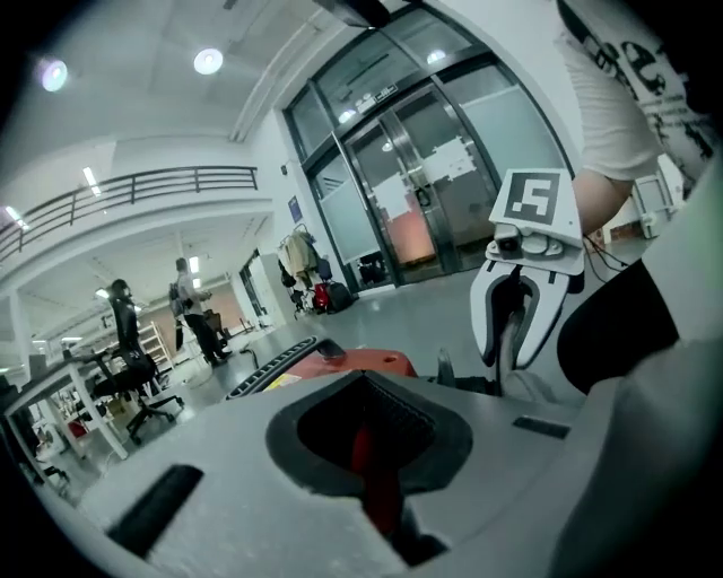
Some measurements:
Along the camera's viewing axis, the spot at pixel (301, 175) is 9.2 ft out.
The depth at the spot at pixel (459, 336) is 2.6 ft.
Comparing the spot at pixel (425, 346) and the spot at pixel (310, 329), the more distant object is the spot at pixel (310, 329).
The spot at pixel (321, 149) appears at a camera distance of 8.1 ft.
Of the spot at pixel (319, 198) and the spot at pixel (237, 265), the one in front from the camera's view is the spot at pixel (319, 198).
The estimated distance from the spot at pixel (237, 265) to the spot at pixel (319, 198) is 17.4 ft.
